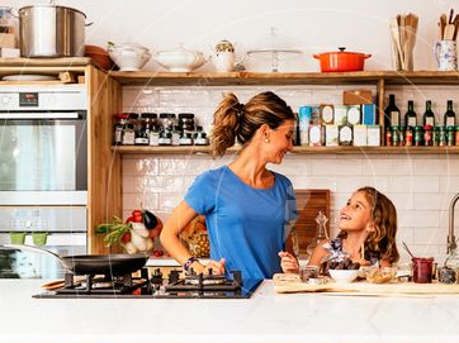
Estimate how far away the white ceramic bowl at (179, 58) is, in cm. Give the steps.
Edges: (152, 59), (206, 59)
True size: about 31.6 cm
Size in the image = 206 - 152 = 54 px
Focal length: about 770 px
Distance = focal length * true size / size in the image = 770 * 31.6 / 54 = 450.6 cm
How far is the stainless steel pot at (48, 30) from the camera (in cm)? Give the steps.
Edges: (18, 30), (85, 30)
True size: about 36.1 cm
Size in the image = 85 - 18 = 67 px
Distance = focal length * true size / size in the image = 770 * 36.1 / 67 = 414.9 cm
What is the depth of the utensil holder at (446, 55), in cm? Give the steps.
Edges: (446, 39), (446, 71)
True size: about 18.1 cm
Size in the image = 71 - 39 = 32 px
Distance = focal length * true size / size in the image = 770 * 18.1 / 32 = 435.5 cm
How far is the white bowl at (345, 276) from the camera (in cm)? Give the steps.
Edges: (329, 276), (358, 276)
True size: about 9.3 cm
Size in the image = 358 - 329 = 29 px
Distance = focal length * true size / size in the image = 770 * 9.3 / 29 = 246.9 cm
